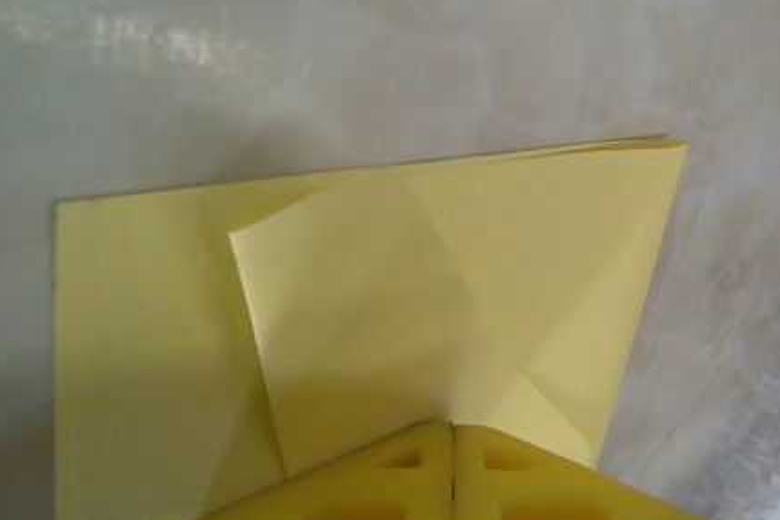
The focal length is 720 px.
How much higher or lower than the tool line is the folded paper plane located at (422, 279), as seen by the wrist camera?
2.8 cm up
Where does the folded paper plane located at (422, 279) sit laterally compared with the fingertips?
0.3 cm to the left
